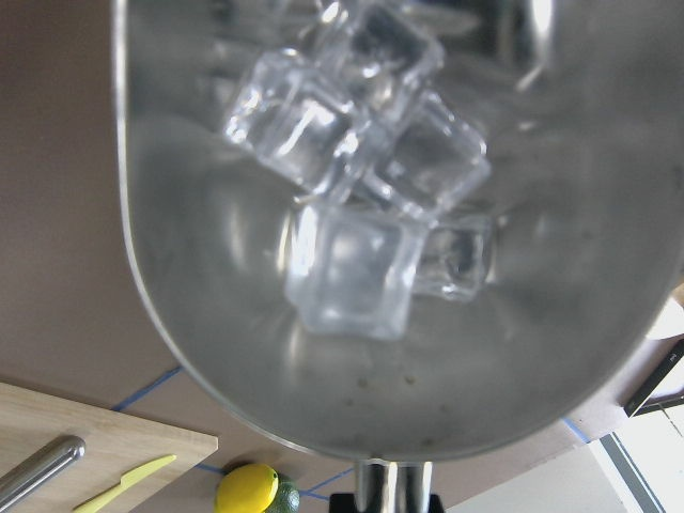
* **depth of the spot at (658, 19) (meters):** 0.15
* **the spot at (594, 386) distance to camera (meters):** 0.13
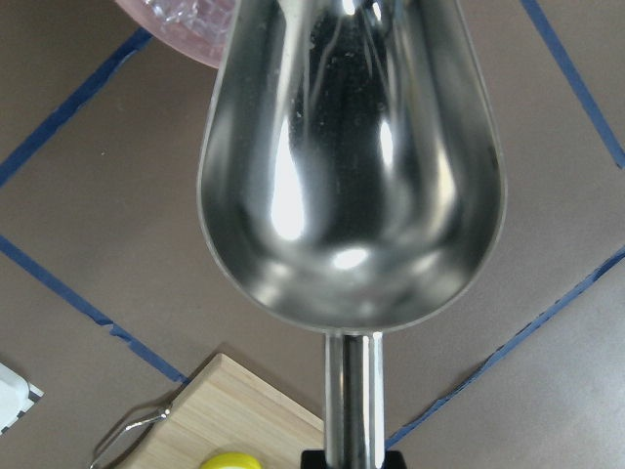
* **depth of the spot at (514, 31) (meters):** 0.33
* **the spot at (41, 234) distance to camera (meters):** 0.32
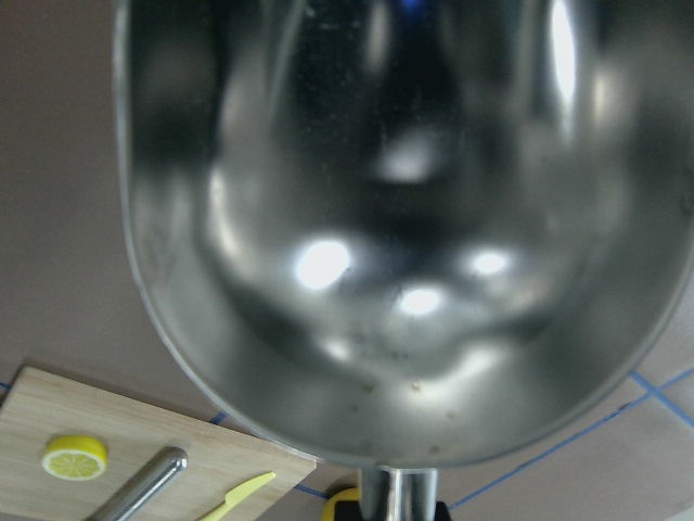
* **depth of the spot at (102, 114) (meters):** 0.33
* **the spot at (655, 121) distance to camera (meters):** 0.14
